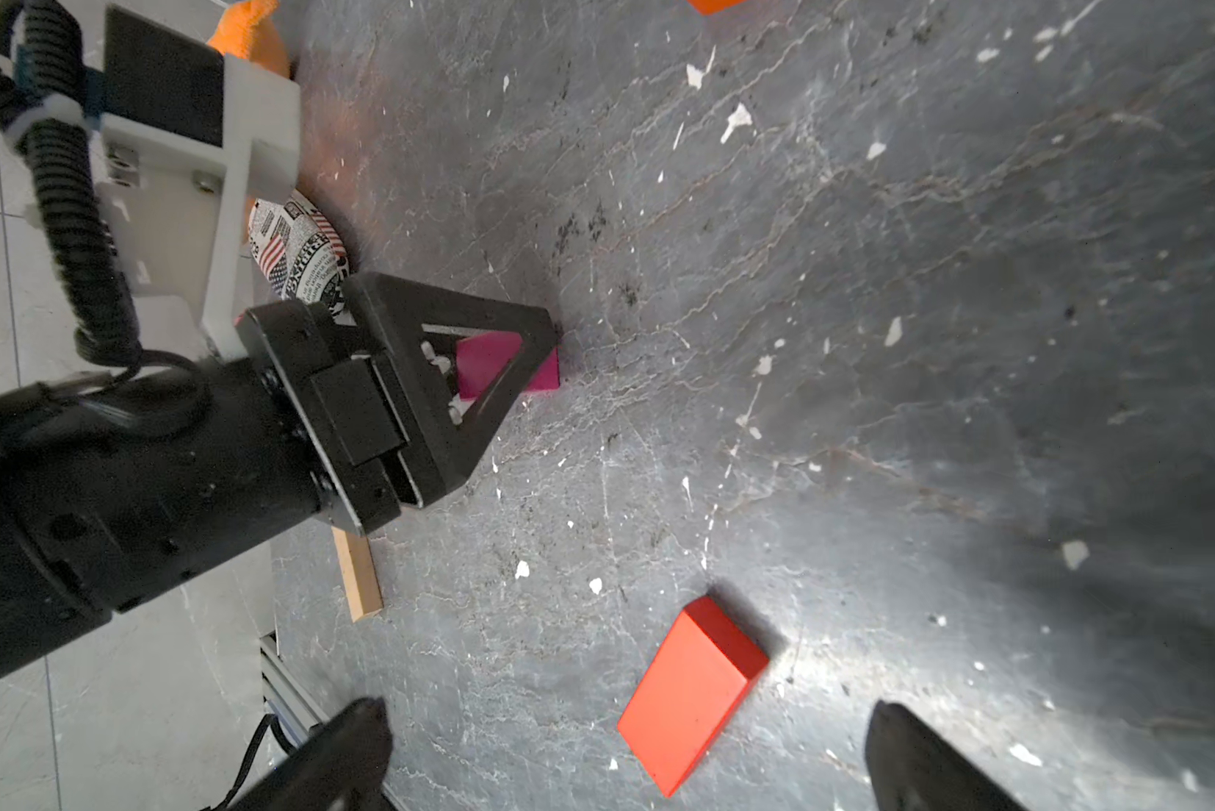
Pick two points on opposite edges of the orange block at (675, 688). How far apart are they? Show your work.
Actual span ~ 3.0 cm
Opposite edges: (648, 669), (725, 723)
Span in pixels = sqrt((725 - 648)**2 + (723 - 669)**2) = 94 px
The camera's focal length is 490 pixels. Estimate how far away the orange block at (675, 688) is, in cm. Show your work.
Distance from the camera = focal length * actual span / span in pixels = 490 * 3.0 / 94 = 15.6 cm
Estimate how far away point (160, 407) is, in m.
0.14
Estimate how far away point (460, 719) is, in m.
0.30
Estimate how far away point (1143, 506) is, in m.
0.10
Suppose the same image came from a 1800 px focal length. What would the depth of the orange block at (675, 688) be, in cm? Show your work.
Distance from the camera = focal length * actual span / span in pixels = 1800 * 3.0 / 94 = 57.4 cm
